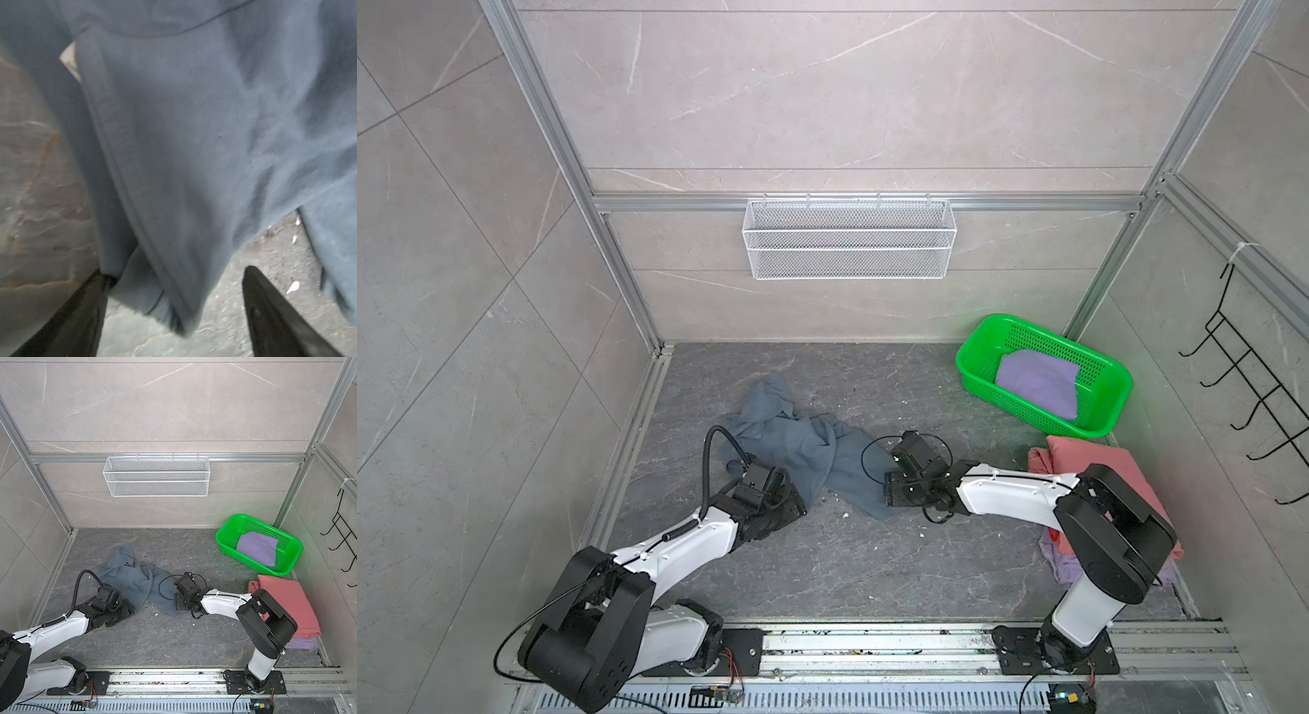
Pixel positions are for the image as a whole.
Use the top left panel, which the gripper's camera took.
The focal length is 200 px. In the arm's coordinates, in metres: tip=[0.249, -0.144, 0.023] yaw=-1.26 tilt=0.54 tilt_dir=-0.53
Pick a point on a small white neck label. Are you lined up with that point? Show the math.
Small white neck label: pixel (70, 62)
Spot straight below the gripper: (161, 266)
Gap right in the picture ≈ -0.038 m
Gap up in the picture ≈ 0.090 m
Picture right, in the arm's axes = (cos(yaw), sin(yaw)) = (cos(-1.26), sin(-1.26)) = (0.306, -0.952)
Picture up, in the arm's axes = (-sin(yaw), cos(yaw)) = (0.952, 0.306)
Move = gap right · picture right + gap up · picture up = -0.038 · (0.306, -0.952) + 0.090 · (0.952, 0.306) = (0.074, 0.064) m
New position = tip + move = (0.249, -0.144) + (0.074, 0.064) = (0.323, -0.080) m
Distance to move = √(0.074² + 0.064²) = 0.098 m
Lined up (within 0.02 m)? 0.098 ≥ 0.02, so no
